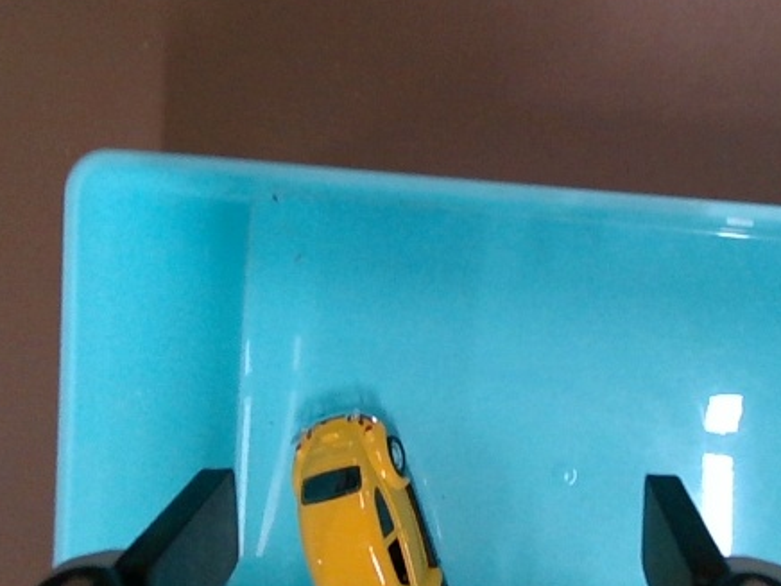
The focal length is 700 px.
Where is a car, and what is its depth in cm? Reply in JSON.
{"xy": [371, 536], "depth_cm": 27.7}
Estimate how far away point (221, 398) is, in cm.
29.4
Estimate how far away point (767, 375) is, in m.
0.28
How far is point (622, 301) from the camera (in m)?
0.29
